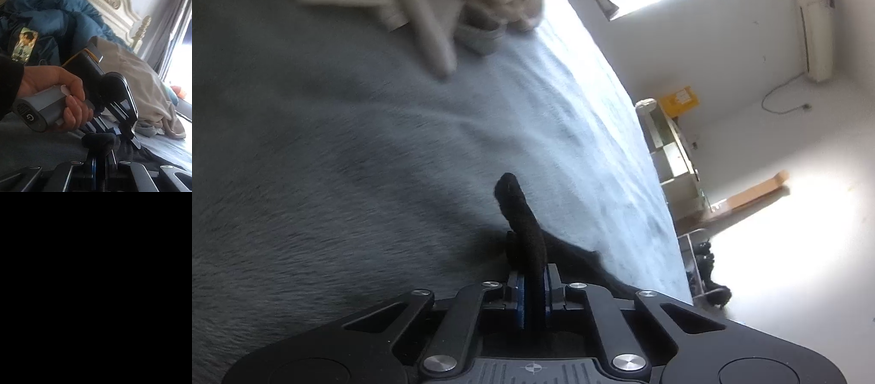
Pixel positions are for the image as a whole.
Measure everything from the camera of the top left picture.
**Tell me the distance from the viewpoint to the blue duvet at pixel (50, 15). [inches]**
Roughly 30.5 inches

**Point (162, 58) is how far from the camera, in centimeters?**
Roughly 221.1 centimeters

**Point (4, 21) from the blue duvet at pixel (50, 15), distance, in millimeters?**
Roughly 210 millimeters

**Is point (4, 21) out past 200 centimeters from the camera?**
Nope

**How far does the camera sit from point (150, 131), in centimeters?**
Roughly 55.1 centimeters

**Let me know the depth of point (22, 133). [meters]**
Roughly 0.266 meters

